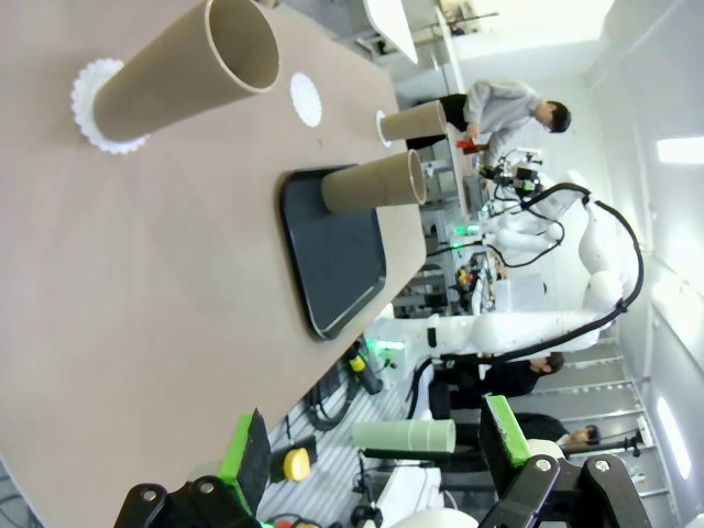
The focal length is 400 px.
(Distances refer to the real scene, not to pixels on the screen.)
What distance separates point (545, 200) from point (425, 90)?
11.016 feet

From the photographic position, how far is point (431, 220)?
2.586m

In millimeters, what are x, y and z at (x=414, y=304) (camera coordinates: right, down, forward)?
(438, 233, 2709)

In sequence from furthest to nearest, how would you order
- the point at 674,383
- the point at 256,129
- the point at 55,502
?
1. the point at 674,383
2. the point at 256,129
3. the point at 55,502

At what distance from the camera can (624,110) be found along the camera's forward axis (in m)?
3.457

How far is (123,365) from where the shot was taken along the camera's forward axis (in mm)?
299

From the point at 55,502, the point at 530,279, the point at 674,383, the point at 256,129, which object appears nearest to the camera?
the point at 55,502

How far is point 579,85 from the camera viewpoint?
13.584 feet

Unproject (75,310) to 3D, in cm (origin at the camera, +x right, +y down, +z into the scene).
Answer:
(-21.6, 3.2, 26.3)

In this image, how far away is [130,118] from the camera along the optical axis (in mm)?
273

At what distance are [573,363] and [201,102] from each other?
16.862ft

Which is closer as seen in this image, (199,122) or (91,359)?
(91,359)

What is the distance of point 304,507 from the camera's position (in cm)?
73.9

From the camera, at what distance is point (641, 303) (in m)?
3.664

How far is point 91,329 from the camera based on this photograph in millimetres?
275

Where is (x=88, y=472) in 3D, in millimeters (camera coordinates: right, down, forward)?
(-211, 163, 245)

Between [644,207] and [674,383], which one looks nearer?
[674,383]

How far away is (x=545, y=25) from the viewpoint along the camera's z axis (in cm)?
321.5

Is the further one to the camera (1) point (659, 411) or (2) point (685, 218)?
(1) point (659, 411)

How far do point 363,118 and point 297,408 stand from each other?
650 mm

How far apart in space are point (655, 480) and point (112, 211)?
4131 mm

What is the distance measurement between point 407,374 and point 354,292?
563 mm

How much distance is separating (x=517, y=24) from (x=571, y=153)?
1.815 meters
